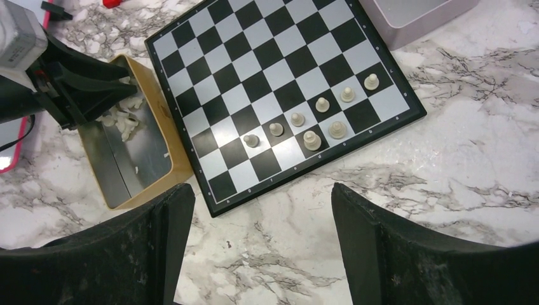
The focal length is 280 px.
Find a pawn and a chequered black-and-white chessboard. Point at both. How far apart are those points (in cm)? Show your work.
Pawn: at (347, 94), depth ≈ 30.6 cm
Chequered black-and-white chessboard: at (252, 56), depth ≈ 35.8 cm
Offset in the image plane ≈ 12.5 cm
Depth offset = 35.8 - 30.6 = 5.2 cm
Total distance = sqrt(offset in the image plane^2 + depth offset^2) = sqrt(12.5^2 + 5.2^2) = 13.5 cm
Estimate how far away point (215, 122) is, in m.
0.363
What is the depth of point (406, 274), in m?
0.067
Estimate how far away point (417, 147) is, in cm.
31.0
